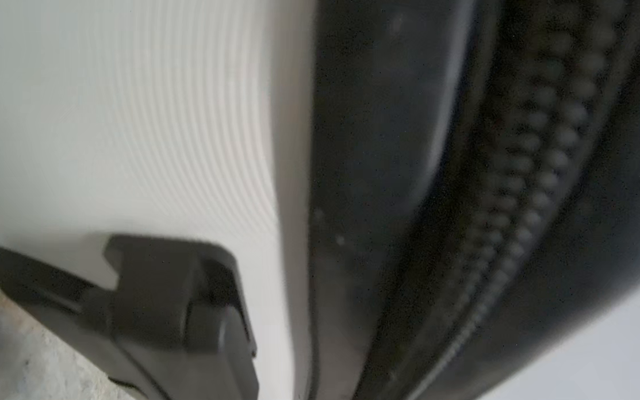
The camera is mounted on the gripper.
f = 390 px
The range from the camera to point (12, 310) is 3.8 in.
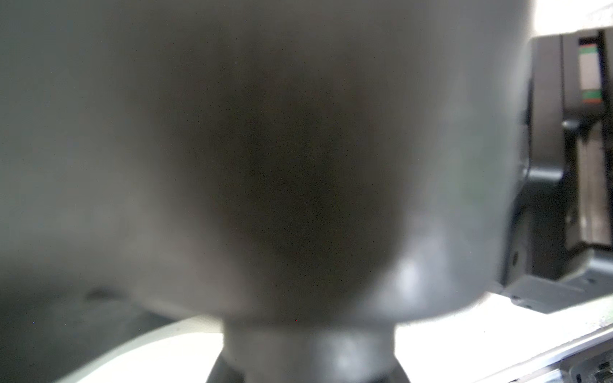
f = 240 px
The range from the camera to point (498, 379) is 11.0 in.
